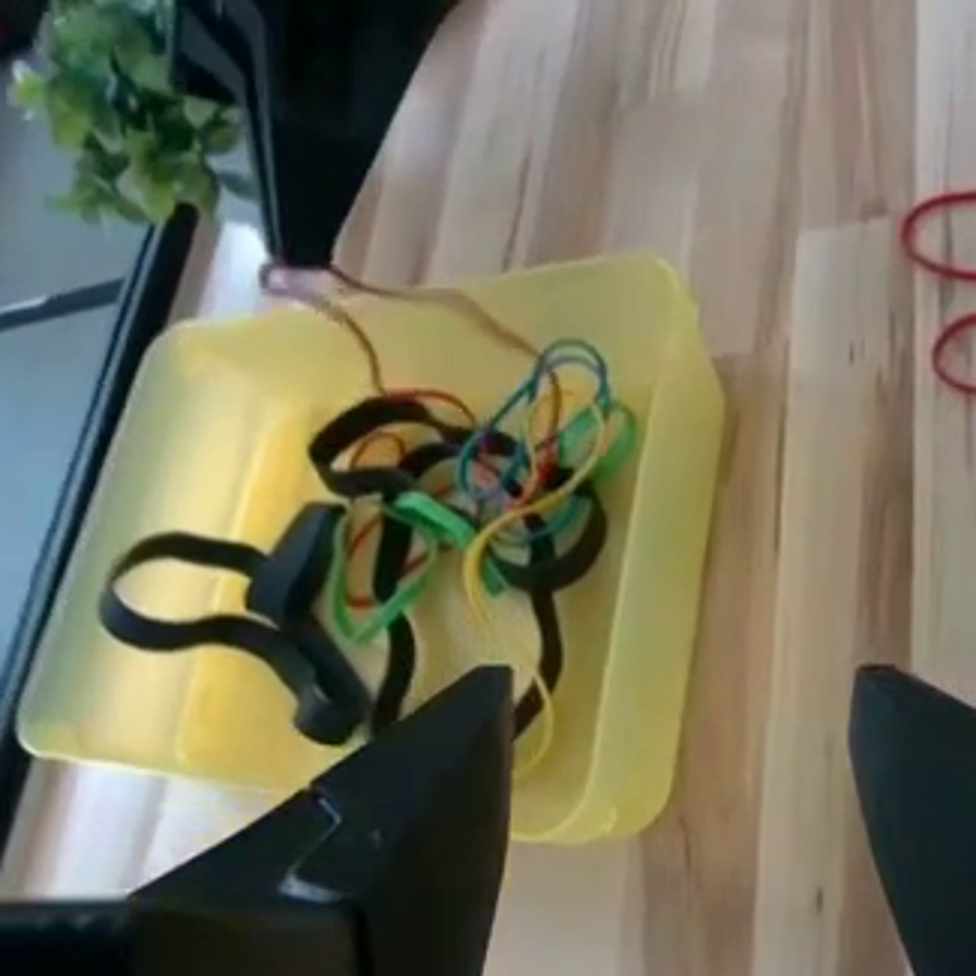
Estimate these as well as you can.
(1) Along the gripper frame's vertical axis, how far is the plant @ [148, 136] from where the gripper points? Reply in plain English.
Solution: The TCP, moving up or down in the gripper's frame to center on the plant @ [148, 136], needs to go 0.081 metres up.
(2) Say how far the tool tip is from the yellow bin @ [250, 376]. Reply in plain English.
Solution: Straight-line range from the fingertips to the yellow bin @ [250, 376]: 0.387 metres.
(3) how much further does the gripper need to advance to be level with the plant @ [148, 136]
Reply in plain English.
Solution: The axial distance from the jaws to the plant @ [148, 136] is 0.369 metres.
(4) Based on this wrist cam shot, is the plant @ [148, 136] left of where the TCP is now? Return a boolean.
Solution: true
